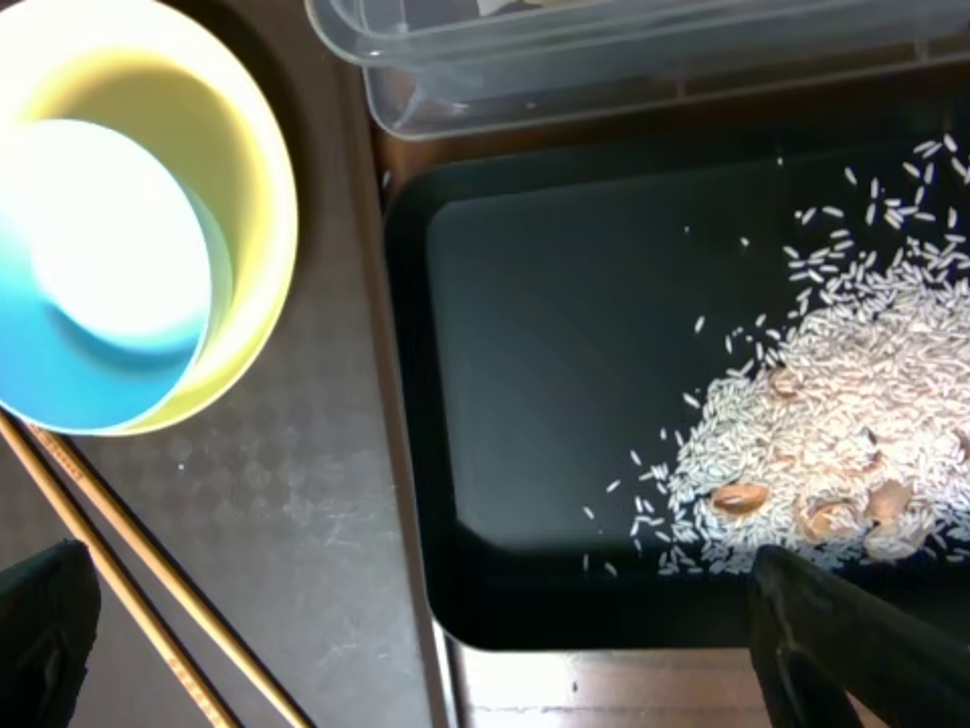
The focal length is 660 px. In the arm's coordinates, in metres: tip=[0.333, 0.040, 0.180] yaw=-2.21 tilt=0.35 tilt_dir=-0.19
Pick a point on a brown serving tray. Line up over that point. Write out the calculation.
Brown serving tray: at (259, 486)
Going straight down, the gripper lands at: (484, 394)
Error right in the image ≈ -0.103 m
Error up in the image ≈ -0.046 m
Image right, in the arm's axes = (cos(yaw), sin(yaw)) = (cos(-2.21), sin(-2.21)) = (-0.597, -0.803)
Image up, in the arm's axes = (-sin(yaw), cos(yaw)) = (0.803, -0.597)
Move = error right × image right + error up × image up = -0.103 × (-0.597, -0.803) + (-0.046) × (0.803, -0.597) = (0.025, 0.110) m
Target = tip + move = (0.333, 0.040) + (0.025, 0.110) = (0.358, 0.150) m
Length of the move = √(0.025² + 0.110²) = 0.113 m
Lined up to begin with (within 0.02 m)? 0.113 ≥ 0.02, so no
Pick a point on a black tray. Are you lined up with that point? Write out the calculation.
Black tray: at (564, 249)
Going straight down, the gripper lands at: (484, 394)
Error right in the image ≈ 0.031 m
Error up in the image ≈ 0.060 m
Image right, in the arm's axes = (cos(yaw), sin(yaw)) = (cos(-2.21), sin(-2.21)) = (-0.597, -0.803)
Image up, in the arm's axes = (-sin(yaw), cos(yaw)) = (0.803, -0.597)
Move = error right × image right + error up × image up = 0.031 × (-0.597, -0.803) + 0.060 × (0.803, -0.597) = (0.030, -0.061) m
Target = tip + move = (0.333, 0.040) + (0.030, -0.061) = (0.363, -0.021) m
Length of the move = √(0.030² + (-0.061)²) = 0.068 m
Lined up (within 0.02 m)? 0.068 ≥ 0.02, so no
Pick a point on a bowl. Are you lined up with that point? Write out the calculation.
Bowl: at (116, 63)
Going straight down, the gripper lands at: (484, 394)
Error right in the image ≈ -0.162 m
Error up in the image ≈ 0.140 m
Image right, in the arm's axes = (cos(yaw), sin(yaw)) = (cos(-2.21), sin(-2.21)) = (-0.597, -0.803)
Image up, in the arm's axes = (-sin(yaw), cos(yaw)) = (0.803, -0.597)
Move = error right × image right + error up × image up = -0.162 × (-0.597, -0.803) + 0.140 × (0.803, -0.597) = (0.209, 0.047) m
Target = tip + move = (0.333, 0.040) + (0.209, 0.047) = (0.542, 0.087) m
Length of the move = √(0.209² + 0.047²) = 0.214 m
Lined up (within 0.02 m)? 0.214 ≥ 0.02, so no
